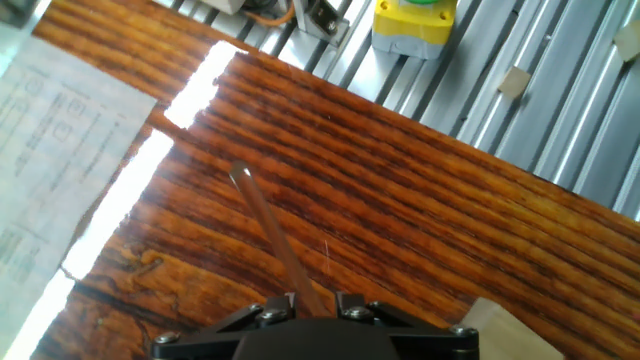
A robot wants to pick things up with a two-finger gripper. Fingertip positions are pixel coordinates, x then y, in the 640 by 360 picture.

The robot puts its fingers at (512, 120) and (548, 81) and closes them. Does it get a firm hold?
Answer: No

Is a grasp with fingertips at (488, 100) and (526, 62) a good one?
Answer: Yes

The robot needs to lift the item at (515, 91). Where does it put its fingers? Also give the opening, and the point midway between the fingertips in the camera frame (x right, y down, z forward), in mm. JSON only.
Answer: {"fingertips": [[491, 74], [531, 95]], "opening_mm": 42, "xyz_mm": [181, -88, 436]}

